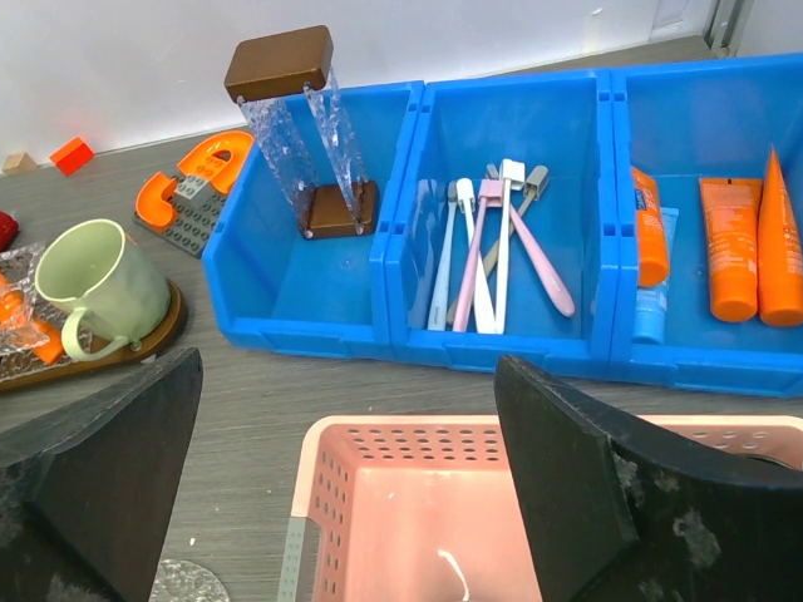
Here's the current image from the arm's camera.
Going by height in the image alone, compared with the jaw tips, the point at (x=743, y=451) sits lower.
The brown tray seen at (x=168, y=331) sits 40.1 cm from the gripper's fingertips.
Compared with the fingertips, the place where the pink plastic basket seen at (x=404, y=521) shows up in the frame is lower.
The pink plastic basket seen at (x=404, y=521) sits 28.0 cm from the gripper's fingertips.
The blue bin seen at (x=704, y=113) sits 44.2 cm from the gripper's fingertips.
